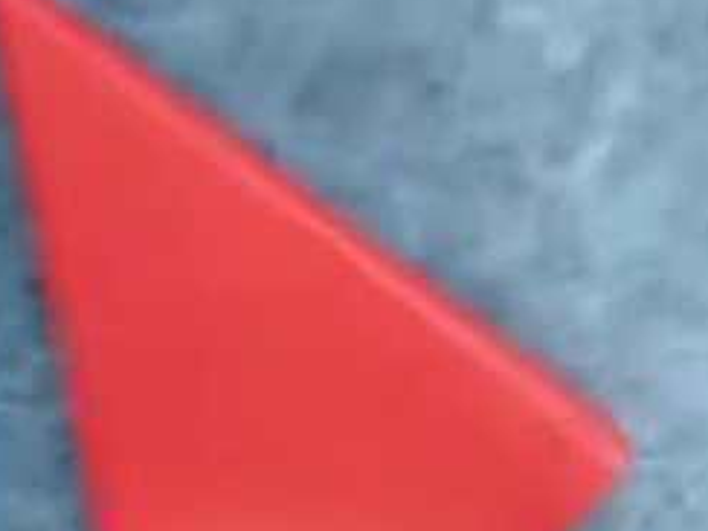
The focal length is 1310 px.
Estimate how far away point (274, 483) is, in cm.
11.7
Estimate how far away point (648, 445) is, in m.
0.123
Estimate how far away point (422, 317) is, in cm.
11.0
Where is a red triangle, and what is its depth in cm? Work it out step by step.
Location: (280, 488)
Edge pixels: (76, 438), (516, 346)
Size in pixels = sqrt((516 - 76)^2 + (438 - 346)^2) = 450 px
Actual size: about 3.9 cm
Depth = focal length * actual size / size in pixels = 1310 * 3.9 / 450 = 11.4 cm
